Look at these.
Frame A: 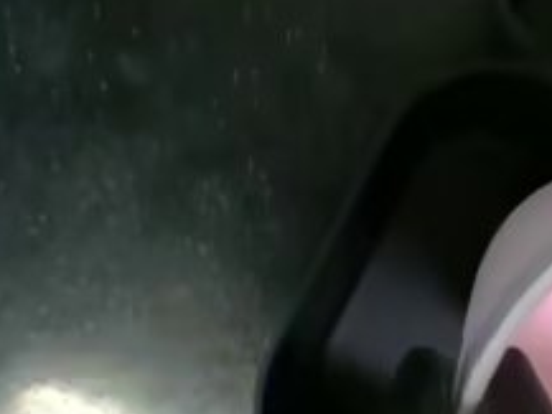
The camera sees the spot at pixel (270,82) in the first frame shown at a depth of 18.3 centimeters.
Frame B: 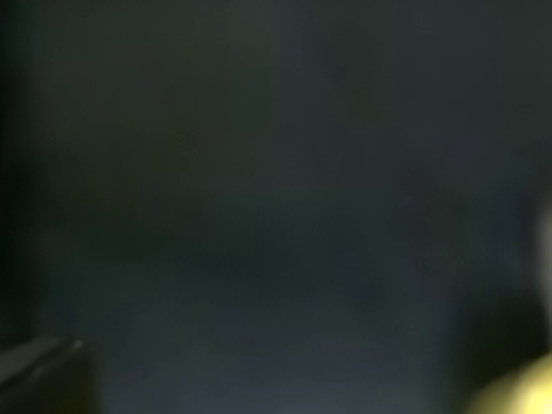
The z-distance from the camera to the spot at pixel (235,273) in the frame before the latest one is 18.1 centimeters.
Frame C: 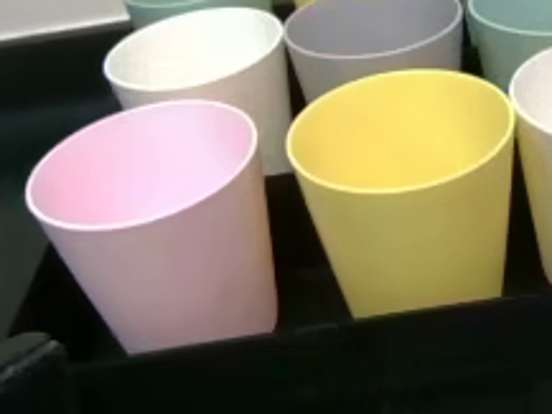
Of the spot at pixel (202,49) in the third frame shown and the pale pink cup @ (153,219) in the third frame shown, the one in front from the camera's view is the pale pink cup @ (153,219) in the third frame shown.
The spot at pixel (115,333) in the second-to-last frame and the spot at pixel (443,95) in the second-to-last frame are 19.0 centimeters apart.
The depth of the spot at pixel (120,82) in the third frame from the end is 18.6 centimeters.
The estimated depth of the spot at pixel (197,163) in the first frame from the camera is 18.4 centimeters.
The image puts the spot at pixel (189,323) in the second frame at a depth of 36.7 centimeters.
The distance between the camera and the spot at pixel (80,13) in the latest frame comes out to 48.9 centimeters.
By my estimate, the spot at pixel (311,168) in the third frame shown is 26.8 centimeters from the camera.
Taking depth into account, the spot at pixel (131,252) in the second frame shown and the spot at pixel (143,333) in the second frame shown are 3.5 centimeters apart.
